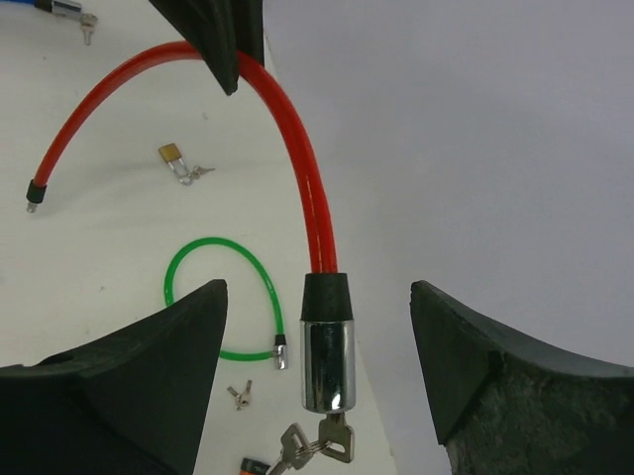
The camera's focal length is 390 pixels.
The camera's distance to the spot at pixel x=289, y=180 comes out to 0.802 meters.
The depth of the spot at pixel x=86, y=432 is 0.063 meters.
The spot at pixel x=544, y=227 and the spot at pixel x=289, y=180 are 0.477 meters apart.
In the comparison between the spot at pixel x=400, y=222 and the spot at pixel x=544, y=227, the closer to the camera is the spot at pixel x=544, y=227.
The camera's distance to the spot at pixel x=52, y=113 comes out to 0.558 meters.
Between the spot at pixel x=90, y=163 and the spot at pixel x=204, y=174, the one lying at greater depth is the spot at pixel x=204, y=174.
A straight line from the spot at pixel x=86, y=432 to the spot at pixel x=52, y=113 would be 0.645 meters long.
